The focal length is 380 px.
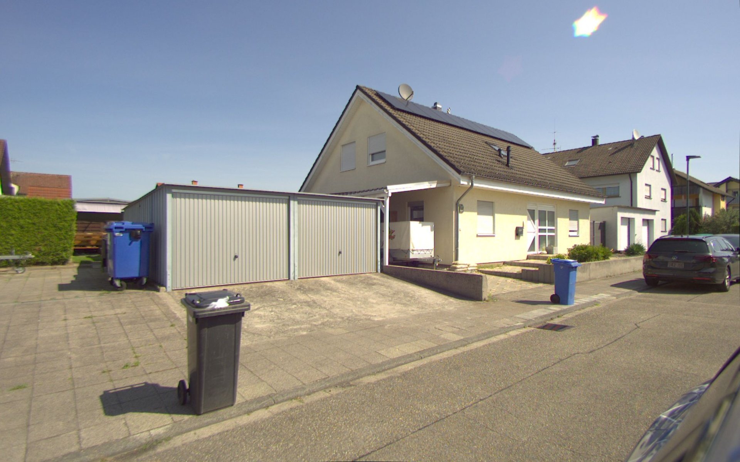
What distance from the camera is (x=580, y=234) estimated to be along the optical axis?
19390 millimetres

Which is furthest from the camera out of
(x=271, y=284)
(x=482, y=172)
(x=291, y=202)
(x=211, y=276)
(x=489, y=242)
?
(x=489, y=242)

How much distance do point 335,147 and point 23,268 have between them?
12.5 metres

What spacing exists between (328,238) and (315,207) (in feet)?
2.79

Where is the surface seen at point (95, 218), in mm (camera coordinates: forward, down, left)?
(17923, -386, 12635)

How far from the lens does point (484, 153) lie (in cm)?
1580

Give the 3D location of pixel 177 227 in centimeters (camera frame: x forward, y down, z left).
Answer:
(763, 1, 374)

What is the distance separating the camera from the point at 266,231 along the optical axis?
8823mm

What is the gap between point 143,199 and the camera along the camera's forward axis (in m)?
9.35

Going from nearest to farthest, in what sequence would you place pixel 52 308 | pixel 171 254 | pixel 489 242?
pixel 52 308 < pixel 171 254 < pixel 489 242

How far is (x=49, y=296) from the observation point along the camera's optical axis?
6.74m

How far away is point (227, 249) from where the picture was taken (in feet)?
27.1

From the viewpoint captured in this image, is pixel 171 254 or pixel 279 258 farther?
pixel 279 258

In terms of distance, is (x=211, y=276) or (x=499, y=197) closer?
(x=211, y=276)

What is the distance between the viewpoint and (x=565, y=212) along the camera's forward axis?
18392mm

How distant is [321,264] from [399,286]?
2.05 m

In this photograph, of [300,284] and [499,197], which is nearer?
[300,284]

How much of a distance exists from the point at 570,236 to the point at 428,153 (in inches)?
384

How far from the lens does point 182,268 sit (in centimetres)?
769

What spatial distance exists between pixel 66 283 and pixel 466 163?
11602mm

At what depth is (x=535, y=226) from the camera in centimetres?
1685

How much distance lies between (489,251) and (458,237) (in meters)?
2.07

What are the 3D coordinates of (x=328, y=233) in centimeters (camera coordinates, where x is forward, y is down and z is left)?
(991, 18, 96)
